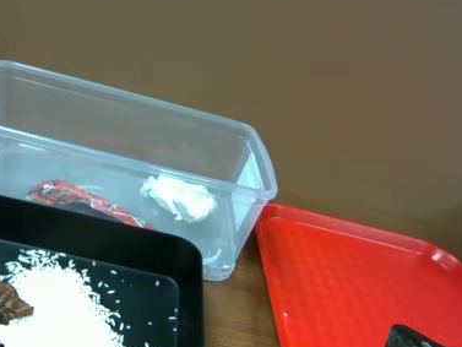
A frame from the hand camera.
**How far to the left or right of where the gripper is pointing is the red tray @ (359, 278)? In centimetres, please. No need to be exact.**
Probably 19 centimetres to the right.

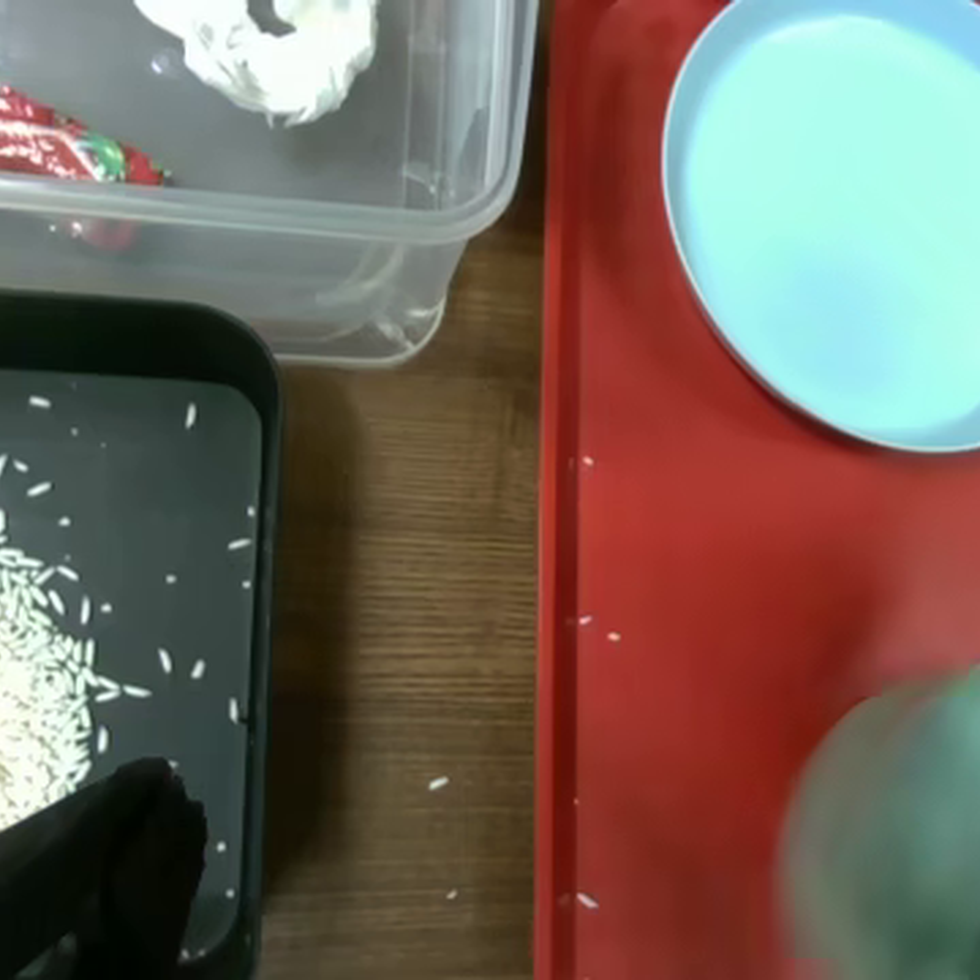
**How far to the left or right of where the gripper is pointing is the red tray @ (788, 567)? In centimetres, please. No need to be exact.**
Probably 6 centimetres to the right.

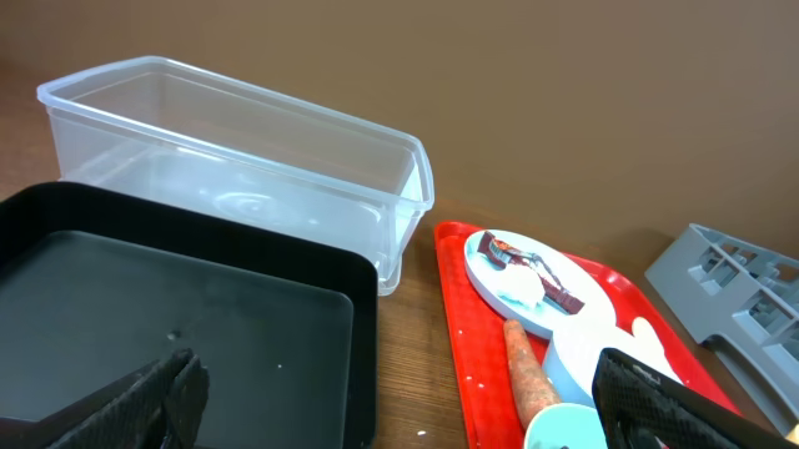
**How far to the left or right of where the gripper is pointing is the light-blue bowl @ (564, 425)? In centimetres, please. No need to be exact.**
Probably 11 centimetres to the right.

